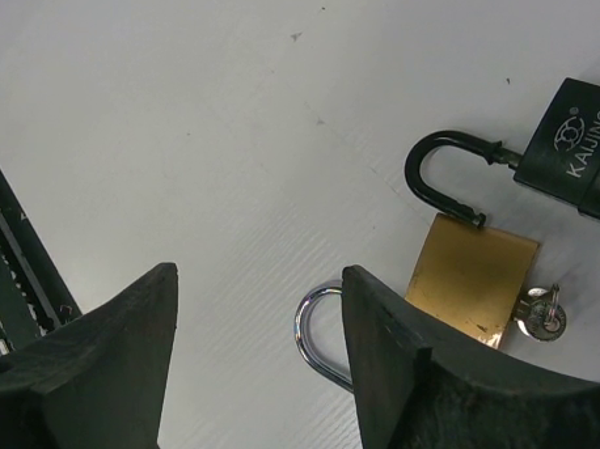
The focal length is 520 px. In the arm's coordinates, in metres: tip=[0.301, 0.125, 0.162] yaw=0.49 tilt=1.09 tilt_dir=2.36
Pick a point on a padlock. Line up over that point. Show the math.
Padlock: pixel (599, 139)
Where the gripper would land: (402, 280)
Gap right in the picture ≈ 0.096 m
Gap up in the picture ≈ 0.060 m
Picture right, in the arm's axes = (cos(yaw), sin(yaw)) = (cos(0.49), sin(0.49)) = (0.882, 0.471)
Picture up, in the arm's axes = (-sin(yaw), cos(yaw)) = (-0.471, 0.882)
Move = gap right × picture right + gap up × picture up = 0.096 × (0.882, 0.471) + 0.060 × (-0.471, 0.882) = (0.056, 0.098) m
Target = tip + move = (0.301, 0.125) + (0.056, 0.098) = (0.357, 0.223) m
Length of the move = √(0.056² + 0.098²) = 0.113 m
Lined up before moving (within 0.02 m)? 0.113 ≥ 0.02, so no
